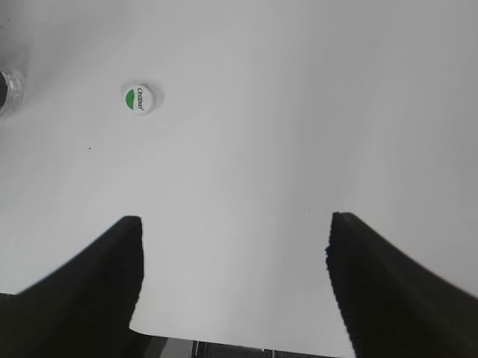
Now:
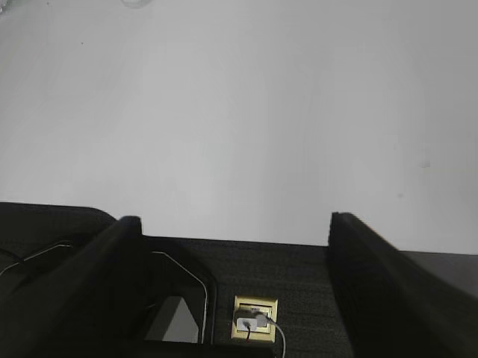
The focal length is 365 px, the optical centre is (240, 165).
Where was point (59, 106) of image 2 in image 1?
[59, 207]
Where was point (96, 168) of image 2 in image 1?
hidden
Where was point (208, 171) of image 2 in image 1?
[195, 276]
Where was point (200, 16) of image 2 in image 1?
[195, 124]
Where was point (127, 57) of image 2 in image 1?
[124, 162]
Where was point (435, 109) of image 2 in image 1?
[416, 230]
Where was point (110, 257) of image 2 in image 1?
on the gripper
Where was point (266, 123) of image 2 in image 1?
[252, 233]
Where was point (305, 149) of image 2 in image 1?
[288, 261]
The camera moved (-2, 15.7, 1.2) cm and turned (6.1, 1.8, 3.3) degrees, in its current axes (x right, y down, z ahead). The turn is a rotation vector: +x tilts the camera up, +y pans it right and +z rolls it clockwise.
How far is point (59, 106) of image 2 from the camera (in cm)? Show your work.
In image 1: (59, 207)
Lens distortion: small
Corrected for the turn = (59, 207) rotated by (-6.1, -1.8, -3.3) degrees = (45, 259)
Shift in y = 259 - 106 = 153 px
Pixels from centre = 259 - 165 = 94 px
Depth = (focal length · move down - pixels from centre · move ahead) / shift = (365 · 15.7 - 94 · 1.2) / 153 = (5730.5 - 112.8) / 153 = 5617.7 / 153 = 36.7 cm
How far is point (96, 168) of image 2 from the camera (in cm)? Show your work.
In image 1: hidden, so can't triangulate
Depth ≈ 36.4 cm
